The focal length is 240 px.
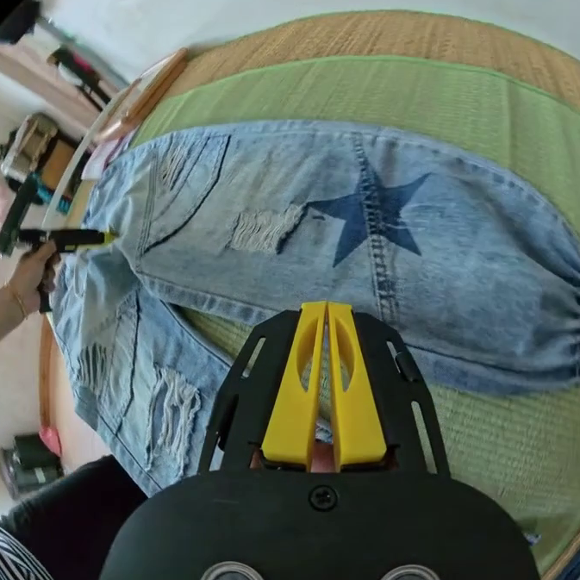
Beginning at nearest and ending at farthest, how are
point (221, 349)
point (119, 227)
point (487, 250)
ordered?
point (487, 250), point (221, 349), point (119, 227)

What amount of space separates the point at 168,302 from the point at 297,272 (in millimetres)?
198

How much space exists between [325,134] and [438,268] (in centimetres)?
23.1

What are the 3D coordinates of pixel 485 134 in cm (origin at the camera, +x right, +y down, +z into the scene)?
(22.1, -19.6, 19.4)

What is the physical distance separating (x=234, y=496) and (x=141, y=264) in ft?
1.226

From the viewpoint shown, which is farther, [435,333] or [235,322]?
[235,322]

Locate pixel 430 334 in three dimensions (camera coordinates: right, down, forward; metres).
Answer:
(0.121, 0.038, 0.185)

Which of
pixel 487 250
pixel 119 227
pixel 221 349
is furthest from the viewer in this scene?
pixel 119 227

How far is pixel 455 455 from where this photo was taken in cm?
15.2

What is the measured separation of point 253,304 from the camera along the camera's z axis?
0.270 m

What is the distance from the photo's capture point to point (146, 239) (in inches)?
14.08

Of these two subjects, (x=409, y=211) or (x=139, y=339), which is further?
(x=139, y=339)

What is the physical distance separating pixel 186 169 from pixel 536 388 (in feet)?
1.902

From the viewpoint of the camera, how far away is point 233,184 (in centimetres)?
34.1

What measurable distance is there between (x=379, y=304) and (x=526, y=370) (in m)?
0.151

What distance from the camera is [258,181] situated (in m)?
0.322

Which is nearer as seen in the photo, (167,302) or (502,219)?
(502,219)

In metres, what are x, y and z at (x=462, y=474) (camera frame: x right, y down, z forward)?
(0.154, 0.168, 0.143)

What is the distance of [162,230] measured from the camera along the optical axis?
364 mm

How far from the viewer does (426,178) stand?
20.7 centimetres

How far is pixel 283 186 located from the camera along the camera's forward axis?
29.9 cm

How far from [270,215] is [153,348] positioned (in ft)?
0.845

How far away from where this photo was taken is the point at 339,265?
240mm
